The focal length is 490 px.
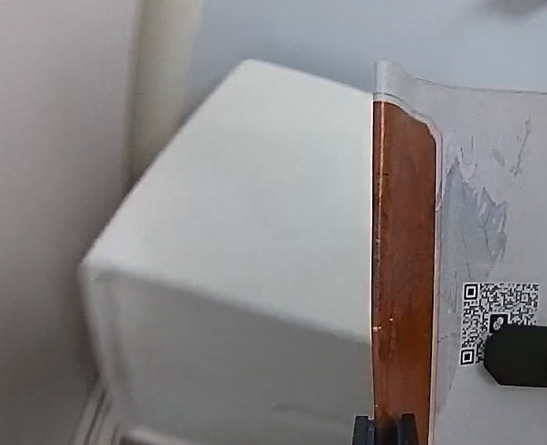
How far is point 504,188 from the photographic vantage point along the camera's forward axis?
14.6 cm

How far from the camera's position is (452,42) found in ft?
1.93

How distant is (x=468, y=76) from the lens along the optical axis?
0.61 meters

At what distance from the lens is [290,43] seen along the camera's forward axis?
25.60 inches

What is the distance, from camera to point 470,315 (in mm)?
141

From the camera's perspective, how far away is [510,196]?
0.14m

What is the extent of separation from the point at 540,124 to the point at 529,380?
0.280 feet

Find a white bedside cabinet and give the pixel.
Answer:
[231, 285]

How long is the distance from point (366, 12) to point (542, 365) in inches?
22.55

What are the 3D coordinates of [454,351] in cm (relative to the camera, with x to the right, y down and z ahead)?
(5.5, 3.9, 13.8)

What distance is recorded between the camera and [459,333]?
0.458 feet

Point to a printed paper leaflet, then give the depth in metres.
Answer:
[545,239], 0.140 metres

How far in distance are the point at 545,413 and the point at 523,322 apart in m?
0.03

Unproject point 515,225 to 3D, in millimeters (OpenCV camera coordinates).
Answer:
(77, -1, 143)

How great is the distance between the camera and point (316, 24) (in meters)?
0.62
